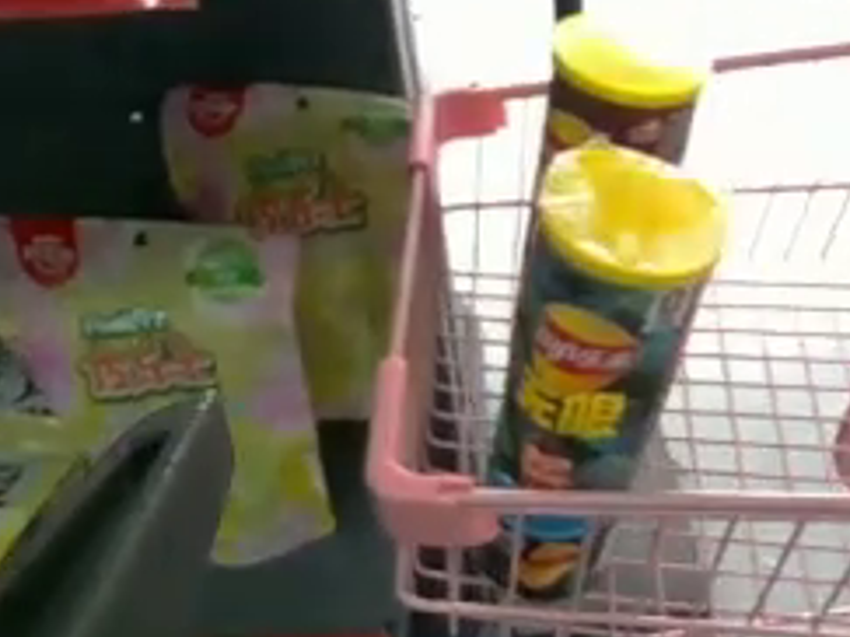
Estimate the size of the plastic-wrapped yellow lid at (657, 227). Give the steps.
True size ≈ 6.6 cm
Edges: (544, 190), (720, 248)
Size in pixels = √((720 - 544)² + (248 - 190)²) = 185 px
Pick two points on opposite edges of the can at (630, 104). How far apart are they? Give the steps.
True size ≈ 6.2 cm
Edges: (550, 94), (692, 112)
Size in pixels = √((692 - 550)² + (112 - 94)²) = 143 px
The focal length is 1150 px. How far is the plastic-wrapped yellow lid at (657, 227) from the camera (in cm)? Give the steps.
Depth = focal length · true size / size in pixels = 1150 · 6.6 / 185 = 41.0 cm
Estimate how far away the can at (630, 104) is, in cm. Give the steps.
Depth = focal length · true size / size in pixels = 1150 · 6.2 / 143 = 49.9 cm
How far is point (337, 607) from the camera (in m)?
0.67
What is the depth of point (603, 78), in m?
0.48
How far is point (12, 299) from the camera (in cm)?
61.5
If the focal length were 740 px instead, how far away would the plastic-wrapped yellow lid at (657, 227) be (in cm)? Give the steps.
Depth = focal length · true size / size in pixels = 740 · 6.6 / 185 = 26.4 cm
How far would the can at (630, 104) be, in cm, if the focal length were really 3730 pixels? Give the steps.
Depth = focal length · true size / size in pixels = 3730 · 6.2 / 143 = 161.7 cm
